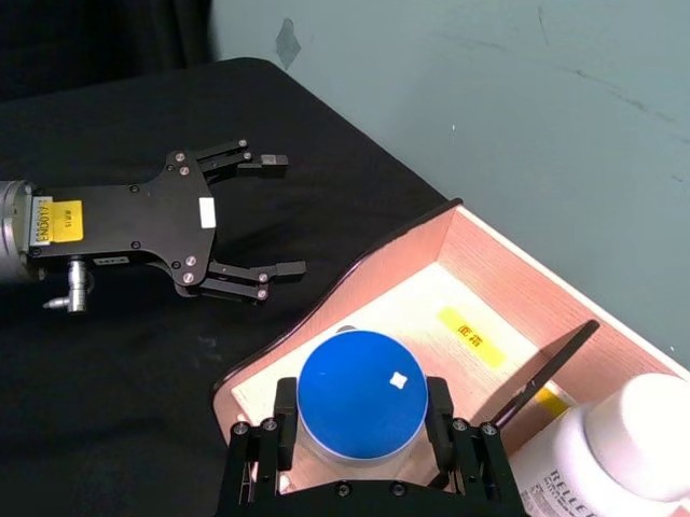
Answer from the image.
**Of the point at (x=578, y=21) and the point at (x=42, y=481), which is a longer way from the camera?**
The point at (x=578, y=21).

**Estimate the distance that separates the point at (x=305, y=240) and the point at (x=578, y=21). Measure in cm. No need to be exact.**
Roughly 30 centimeters.

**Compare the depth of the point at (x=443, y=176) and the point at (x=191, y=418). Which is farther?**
The point at (x=443, y=176).

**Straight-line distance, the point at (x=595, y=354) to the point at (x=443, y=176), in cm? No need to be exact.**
Roughly 31 centimeters.

